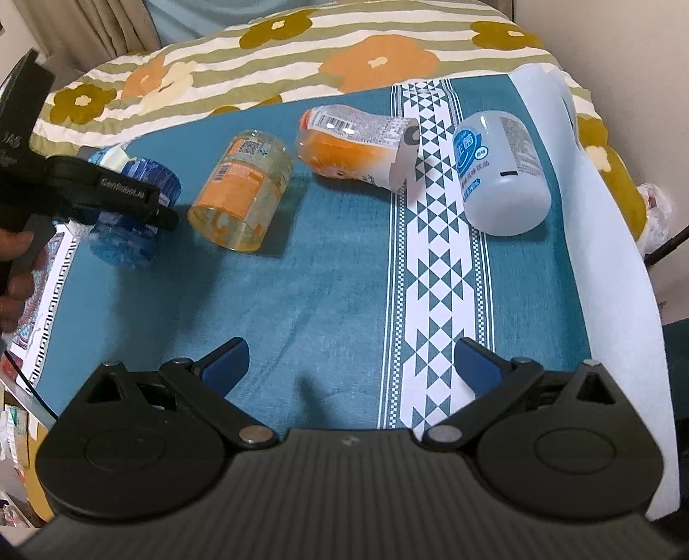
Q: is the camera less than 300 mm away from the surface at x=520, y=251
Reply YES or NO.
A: YES
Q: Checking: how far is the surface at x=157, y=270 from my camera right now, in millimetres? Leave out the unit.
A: 260
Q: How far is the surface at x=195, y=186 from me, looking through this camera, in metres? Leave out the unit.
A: 0.298
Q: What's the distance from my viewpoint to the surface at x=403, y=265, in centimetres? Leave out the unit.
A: 21.9
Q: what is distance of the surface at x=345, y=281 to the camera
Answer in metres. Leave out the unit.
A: 0.222
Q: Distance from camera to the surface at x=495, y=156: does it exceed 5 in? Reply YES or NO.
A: YES
